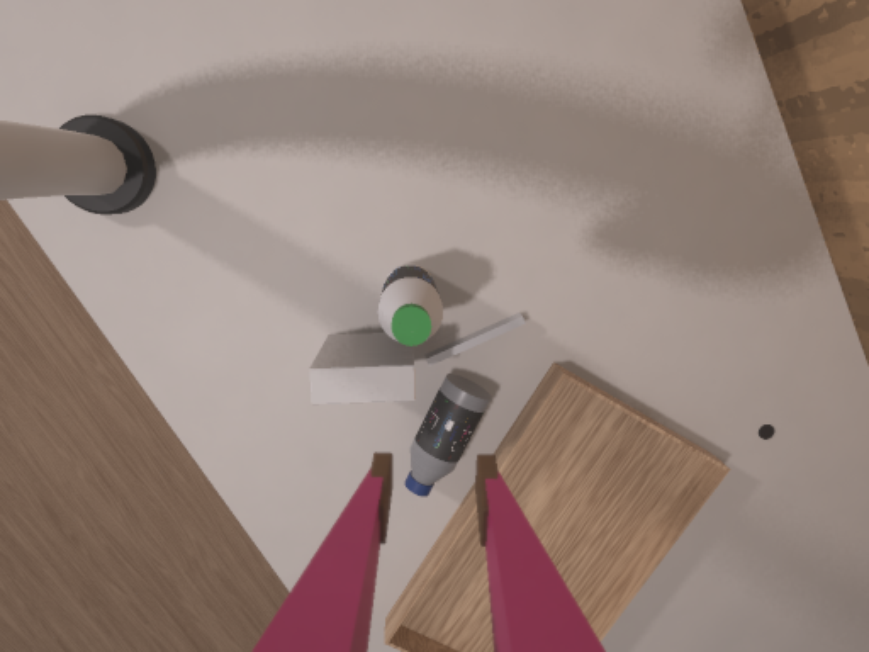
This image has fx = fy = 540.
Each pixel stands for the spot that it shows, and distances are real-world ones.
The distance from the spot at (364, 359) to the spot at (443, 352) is 0.110 m.
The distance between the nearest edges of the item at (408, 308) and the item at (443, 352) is 0.043 m.
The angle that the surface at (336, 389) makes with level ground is 0 deg.
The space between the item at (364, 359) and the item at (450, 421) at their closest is 0.034 m.
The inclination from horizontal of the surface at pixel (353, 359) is 89 deg.
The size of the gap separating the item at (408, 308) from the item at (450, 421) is 0.067 m.
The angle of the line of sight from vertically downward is 14 deg.
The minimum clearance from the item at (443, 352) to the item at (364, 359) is 0.013 m.
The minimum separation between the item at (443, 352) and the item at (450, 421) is 0.016 m.
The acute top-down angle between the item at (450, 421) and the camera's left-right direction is 64 deg.
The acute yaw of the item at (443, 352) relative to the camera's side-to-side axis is 24 deg.
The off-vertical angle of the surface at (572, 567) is 90 deg.
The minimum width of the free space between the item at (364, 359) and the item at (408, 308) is 0.018 m.
